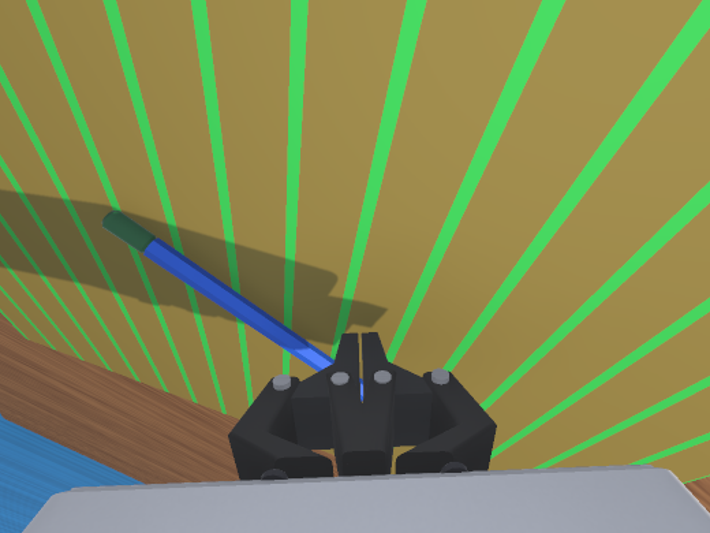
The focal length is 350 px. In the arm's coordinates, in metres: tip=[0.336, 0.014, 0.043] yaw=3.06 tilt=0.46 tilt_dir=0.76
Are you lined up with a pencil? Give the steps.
Pencil: at (215, 290)
Going straight down, the gripper lands at: (367, 335)
Error right in the picture ≈ -0.053 m
Error up in the picture ≈ 0.014 m
Picture right, in the arm's axes = (cos(yaw), sin(yaw)) = (cos(3.06), sin(3.06)) = (-0.997, 0.082)
Picture up, in the arm's axes = (-sin(yaw), cos(yaw)) = (-0.082, -0.997)
Move = error right × picture right + error up × picture up = -0.053 × (-0.997, 0.082) + 0.014 × (-0.082, -0.997) = (0.052, -0.018) m
Goal = tip + move = (0.336, 0.014) + (0.052, -0.018) = (0.388, -0.004) m
Distance to move = √(0.052² + (-0.018)²) = 0.055 m
Lined up (within 0.02 m)? 0.055 ≥ 0.02, so no
